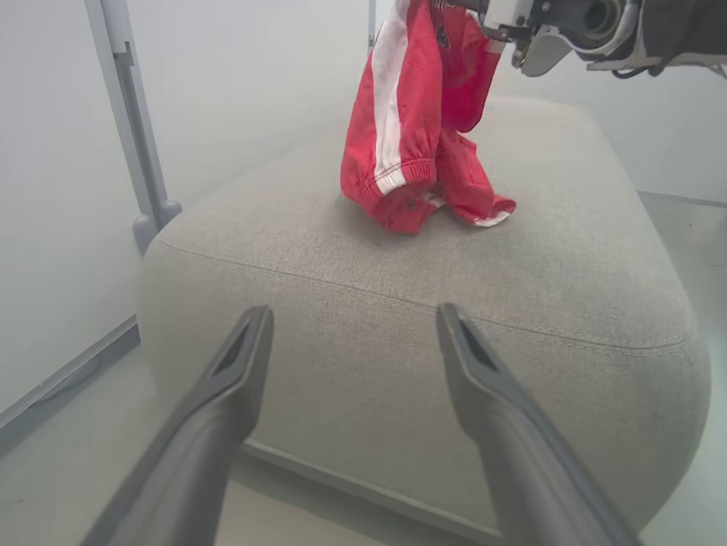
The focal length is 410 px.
For pixel column 473, row 413 versus the sofa near column 579, row 244, closer to the camera is pixel column 473, row 413.
When the metal post near column 119, row 92 and pixel column 700, row 342 are compared by camera distance, the farther is the metal post near column 119, row 92.
Checking pixel column 291, row 522 against the red garment near column 412, row 134, the one with less depth is the red garment near column 412, row 134.
